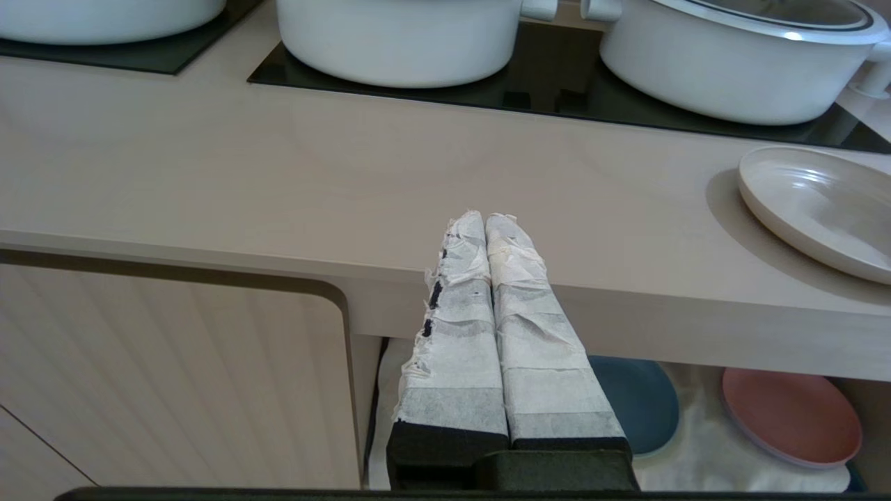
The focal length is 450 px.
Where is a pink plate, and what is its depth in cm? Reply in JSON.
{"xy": [790, 417], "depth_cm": 74.1}
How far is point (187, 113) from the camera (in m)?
0.46
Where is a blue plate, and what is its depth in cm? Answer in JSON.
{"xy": [637, 403], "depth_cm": 74.4}
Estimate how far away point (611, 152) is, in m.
0.49
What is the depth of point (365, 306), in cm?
37.6
